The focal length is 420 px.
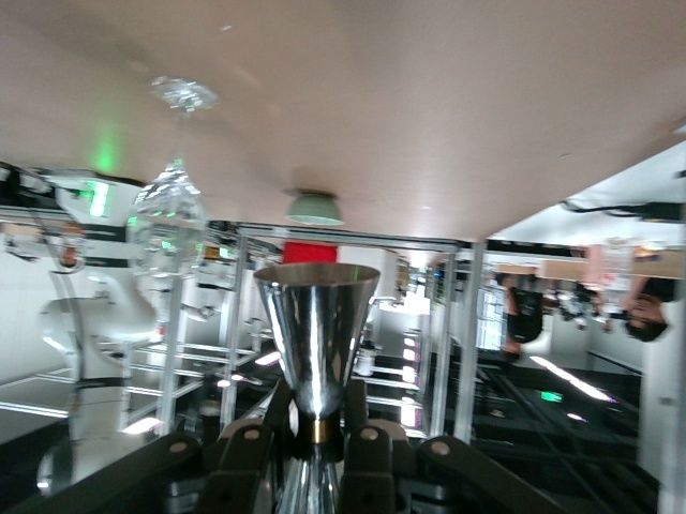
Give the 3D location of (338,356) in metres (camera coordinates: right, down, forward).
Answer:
(-0.002, 0.029, 0.125)

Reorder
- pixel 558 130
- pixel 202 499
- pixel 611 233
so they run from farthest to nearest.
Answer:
pixel 611 233 → pixel 558 130 → pixel 202 499

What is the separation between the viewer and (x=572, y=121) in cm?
42.4

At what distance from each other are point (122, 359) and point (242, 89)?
82.6 cm

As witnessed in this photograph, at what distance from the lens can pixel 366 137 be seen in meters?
0.536

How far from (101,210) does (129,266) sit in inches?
5.66

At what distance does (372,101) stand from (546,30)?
0.584ft

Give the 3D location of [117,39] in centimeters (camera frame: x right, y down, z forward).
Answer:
(-19.1, -18.6, 34.3)

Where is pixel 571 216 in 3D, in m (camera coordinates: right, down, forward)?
(0.531, -0.105, 0.973)

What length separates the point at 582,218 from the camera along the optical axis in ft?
3.264

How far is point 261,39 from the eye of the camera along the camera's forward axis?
326 mm

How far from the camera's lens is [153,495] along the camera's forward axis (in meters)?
0.104

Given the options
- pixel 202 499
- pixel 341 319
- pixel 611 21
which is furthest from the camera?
pixel 611 21

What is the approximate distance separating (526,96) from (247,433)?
0.382m

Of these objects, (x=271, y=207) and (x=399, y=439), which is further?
(x=271, y=207)

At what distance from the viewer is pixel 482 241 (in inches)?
61.57

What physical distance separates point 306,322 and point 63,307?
39.45 inches

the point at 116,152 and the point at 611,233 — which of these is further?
the point at 611,233

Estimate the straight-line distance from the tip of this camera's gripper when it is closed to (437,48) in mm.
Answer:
283

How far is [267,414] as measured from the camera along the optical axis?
0.433 feet

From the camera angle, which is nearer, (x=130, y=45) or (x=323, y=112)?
(x=130, y=45)

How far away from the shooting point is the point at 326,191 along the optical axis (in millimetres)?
905

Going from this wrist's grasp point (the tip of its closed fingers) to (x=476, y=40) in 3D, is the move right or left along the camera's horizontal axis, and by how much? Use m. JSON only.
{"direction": "right", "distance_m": 0.105}

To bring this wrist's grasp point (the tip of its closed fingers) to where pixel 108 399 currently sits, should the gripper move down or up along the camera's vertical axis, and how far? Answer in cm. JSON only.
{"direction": "down", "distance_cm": 26.1}

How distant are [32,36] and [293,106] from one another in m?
0.234

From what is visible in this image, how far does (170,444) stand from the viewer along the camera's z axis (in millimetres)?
110

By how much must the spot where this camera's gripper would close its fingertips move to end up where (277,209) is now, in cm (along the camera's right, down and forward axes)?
(-19.8, -22.0, 109.1)
